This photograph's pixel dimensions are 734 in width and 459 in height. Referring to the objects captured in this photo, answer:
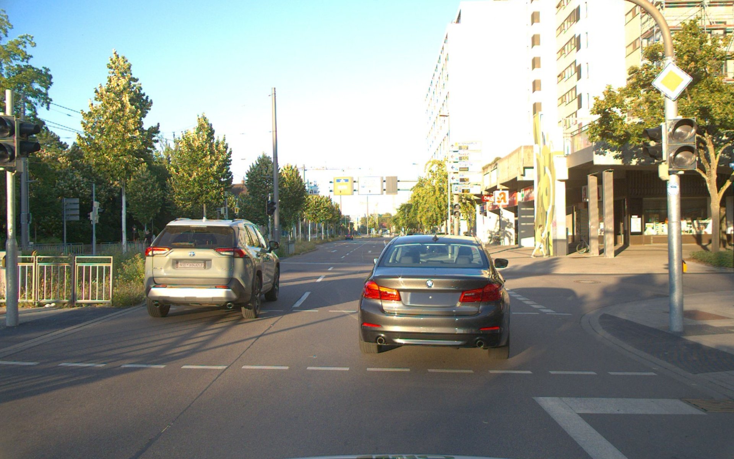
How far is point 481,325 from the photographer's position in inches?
257

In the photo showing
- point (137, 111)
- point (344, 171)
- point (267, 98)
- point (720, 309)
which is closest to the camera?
point (720, 309)

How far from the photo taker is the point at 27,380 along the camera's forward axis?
6.30 meters

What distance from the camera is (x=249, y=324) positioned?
10.1 meters

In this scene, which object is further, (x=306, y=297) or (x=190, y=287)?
(x=306, y=297)

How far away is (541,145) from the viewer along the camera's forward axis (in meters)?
37.1

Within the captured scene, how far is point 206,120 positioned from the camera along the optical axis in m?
28.2

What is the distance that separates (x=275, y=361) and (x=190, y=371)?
3.28 ft

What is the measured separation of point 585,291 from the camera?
16.0m

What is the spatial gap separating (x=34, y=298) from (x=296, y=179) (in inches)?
1690

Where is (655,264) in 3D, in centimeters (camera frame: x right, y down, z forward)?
(1153, 151, 2518)

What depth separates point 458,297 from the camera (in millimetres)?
6647

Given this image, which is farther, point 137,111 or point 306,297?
point 137,111

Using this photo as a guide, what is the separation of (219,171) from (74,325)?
58.9ft

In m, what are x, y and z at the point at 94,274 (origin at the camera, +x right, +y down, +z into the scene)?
(-6.74, 1.13, 14.96)

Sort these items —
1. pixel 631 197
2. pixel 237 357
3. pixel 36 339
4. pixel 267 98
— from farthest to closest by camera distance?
pixel 631 197, pixel 267 98, pixel 36 339, pixel 237 357

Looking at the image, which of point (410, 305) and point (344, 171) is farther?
point (344, 171)

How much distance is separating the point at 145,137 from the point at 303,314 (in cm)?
1009

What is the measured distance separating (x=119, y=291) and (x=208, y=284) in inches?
206

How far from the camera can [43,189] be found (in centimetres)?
6049

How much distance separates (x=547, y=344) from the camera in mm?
8565

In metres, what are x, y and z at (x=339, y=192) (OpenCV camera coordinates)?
(-3.75, -3.52, 68.26)

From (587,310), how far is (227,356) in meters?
7.63
